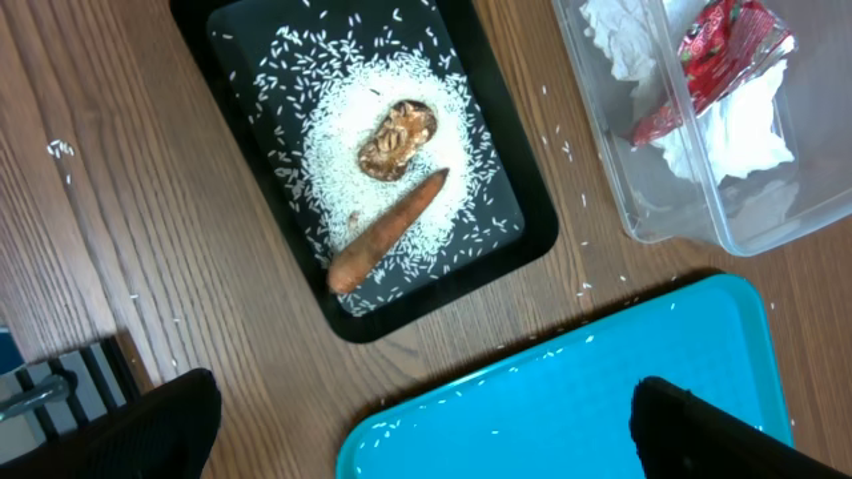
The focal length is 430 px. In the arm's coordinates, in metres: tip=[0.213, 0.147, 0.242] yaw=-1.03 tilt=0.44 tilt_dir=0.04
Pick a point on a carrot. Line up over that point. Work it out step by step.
Carrot: pixel (362, 254)
Spot straight below the gripper: (358, 264)
Error right in the picture ≈ 0.003 m
Error up in the picture ≈ 0.007 m
Picture right, in the arm's axes = (cos(yaw), sin(yaw)) = (cos(-1.03), sin(-1.03)) = (0.515, -0.857)
Picture up, in the arm's axes = (-sin(yaw), cos(yaw)) = (0.857, 0.515)
Move = error right * picture right + error up * picture up = 0.003 * (0.515, -0.857) + 0.007 * (0.857, 0.515) = (0.008, 0.001) m
Goal = tip + move = (0.213, 0.147) + (0.008, 0.001) = (0.221, 0.148) m
Distance to move = sqrt(0.008^2 + 0.001^2) = 0.008 m
Lined up to begin with (within 0.02 m)? 0.008 < 0.02, so yes
